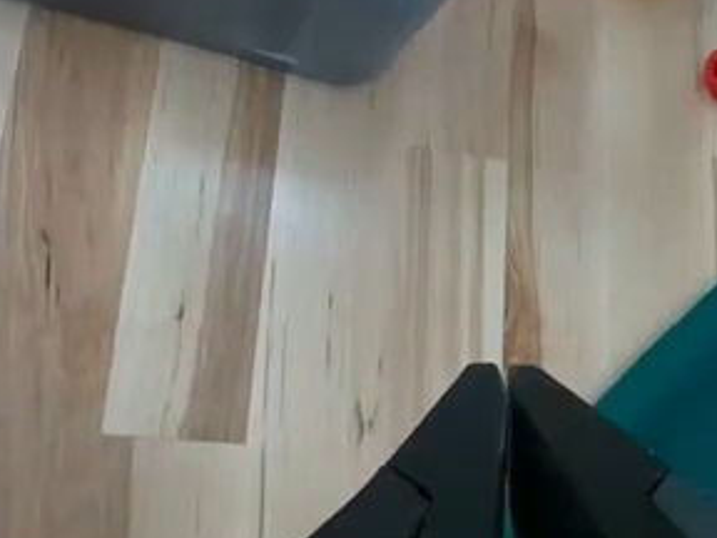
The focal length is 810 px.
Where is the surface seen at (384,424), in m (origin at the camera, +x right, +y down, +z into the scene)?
(0.010, 0.053, 0.277)

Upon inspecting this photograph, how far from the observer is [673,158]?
1.081 feet

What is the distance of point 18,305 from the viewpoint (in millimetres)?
262

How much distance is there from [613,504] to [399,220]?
9.20 inches

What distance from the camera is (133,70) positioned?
288 mm

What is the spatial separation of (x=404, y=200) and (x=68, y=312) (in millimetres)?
120

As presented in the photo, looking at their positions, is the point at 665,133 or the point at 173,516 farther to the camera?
the point at 665,133

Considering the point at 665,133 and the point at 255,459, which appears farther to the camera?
the point at 665,133

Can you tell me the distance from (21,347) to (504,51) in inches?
8.19

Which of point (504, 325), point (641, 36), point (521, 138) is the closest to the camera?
point (504, 325)

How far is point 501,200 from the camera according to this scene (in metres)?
0.307

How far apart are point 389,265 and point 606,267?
0.088 metres

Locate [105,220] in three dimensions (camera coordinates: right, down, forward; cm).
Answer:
(-8.2, -1.6, 27.4)

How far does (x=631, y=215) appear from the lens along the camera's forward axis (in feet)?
1.043

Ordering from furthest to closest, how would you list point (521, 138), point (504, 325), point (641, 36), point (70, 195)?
point (641, 36), point (521, 138), point (504, 325), point (70, 195)

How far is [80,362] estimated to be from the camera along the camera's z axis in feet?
0.860

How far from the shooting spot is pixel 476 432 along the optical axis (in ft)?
0.270

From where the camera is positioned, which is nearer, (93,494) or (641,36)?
(93,494)

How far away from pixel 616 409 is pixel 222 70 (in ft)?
0.619

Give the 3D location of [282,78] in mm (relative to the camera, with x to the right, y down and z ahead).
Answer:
(-27, -70, 300)

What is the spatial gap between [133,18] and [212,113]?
0.132ft

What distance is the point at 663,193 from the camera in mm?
324

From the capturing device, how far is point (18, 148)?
0.274 metres
